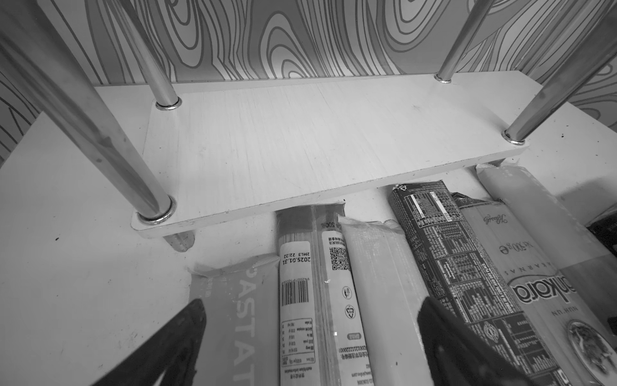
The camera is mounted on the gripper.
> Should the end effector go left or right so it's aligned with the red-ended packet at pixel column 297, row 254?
left
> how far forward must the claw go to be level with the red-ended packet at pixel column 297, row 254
around 0.111 m
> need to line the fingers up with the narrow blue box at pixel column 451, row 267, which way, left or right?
right
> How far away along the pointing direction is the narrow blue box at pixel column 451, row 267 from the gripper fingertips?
around 0.102 m
